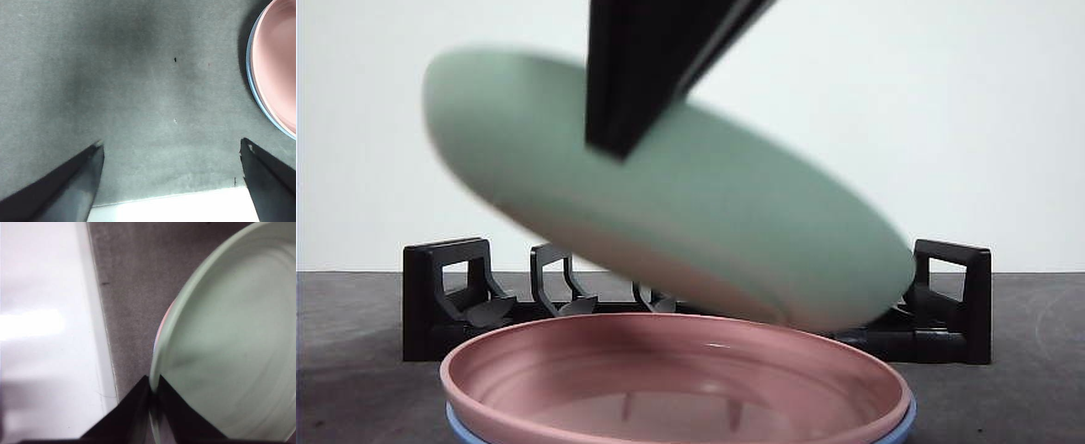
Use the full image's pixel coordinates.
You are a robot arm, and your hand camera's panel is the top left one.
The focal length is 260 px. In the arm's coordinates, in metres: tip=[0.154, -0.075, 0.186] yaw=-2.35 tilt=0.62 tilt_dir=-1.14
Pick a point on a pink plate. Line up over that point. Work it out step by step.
Pink plate: pixel (288, 73)
Where the gripper would land: (136, 144)
Gap right in the image ≈ 0.191 m
Gap up in the image ≈ 0.089 m
Image right, in the arm's axes = (cos(yaw), sin(yaw)) = (cos(-2.35), sin(-2.35)) = (-0.703, -0.711)
Image up, in the arm's axes = (-sin(yaw), cos(yaw)) = (0.711, -0.703)
Move = gap right · image right + gap up · image up = 0.191 · (-0.703, -0.711) + 0.089 · (0.711, -0.703) = (-0.071, -0.198) m
New position = tip + move = (0.154, -0.075) + (-0.071, -0.198) = (0.083, -0.273) m
Distance to move = √((-0.071)² + (-0.198)²) = 0.210 m
Lined up to begin with (within 0.02 m)? 0.210 ≥ 0.02, so no
